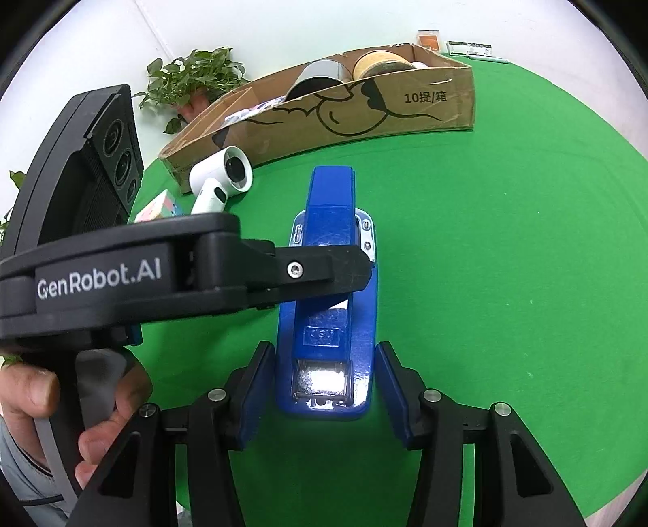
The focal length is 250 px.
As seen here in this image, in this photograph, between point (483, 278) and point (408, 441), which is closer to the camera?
point (408, 441)

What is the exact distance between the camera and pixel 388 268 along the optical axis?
14.9cm

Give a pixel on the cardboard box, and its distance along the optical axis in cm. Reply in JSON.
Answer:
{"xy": [364, 118], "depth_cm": 22.8}

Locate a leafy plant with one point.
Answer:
(194, 77)

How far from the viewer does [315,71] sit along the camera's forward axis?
0.23m

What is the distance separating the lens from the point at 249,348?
15.2 cm

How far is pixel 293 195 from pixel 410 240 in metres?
0.12

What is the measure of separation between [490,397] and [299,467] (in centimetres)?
10.1

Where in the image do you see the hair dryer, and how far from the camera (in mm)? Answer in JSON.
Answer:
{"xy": [222, 178], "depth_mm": 232}

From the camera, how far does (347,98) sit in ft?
0.68

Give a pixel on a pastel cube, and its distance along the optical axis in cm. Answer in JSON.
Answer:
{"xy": [158, 206], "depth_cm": 21.6}

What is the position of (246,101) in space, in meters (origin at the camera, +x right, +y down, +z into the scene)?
(-0.157, -0.360, 0.389)

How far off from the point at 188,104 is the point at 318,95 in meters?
0.88

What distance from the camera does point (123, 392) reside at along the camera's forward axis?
0.07 meters

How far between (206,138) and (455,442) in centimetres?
35.2

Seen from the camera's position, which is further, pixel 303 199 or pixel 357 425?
pixel 303 199

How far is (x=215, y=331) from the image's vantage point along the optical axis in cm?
16.8

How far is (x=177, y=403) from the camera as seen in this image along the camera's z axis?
14.3 centimetres

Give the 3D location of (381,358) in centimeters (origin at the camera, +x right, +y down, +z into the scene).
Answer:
(2.4, 3.2, 9.9)

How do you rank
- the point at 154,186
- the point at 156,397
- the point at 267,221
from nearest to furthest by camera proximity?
the point at 156,397 < the point at 267,221 < the point at 154,186

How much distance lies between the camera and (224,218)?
50 millimetres
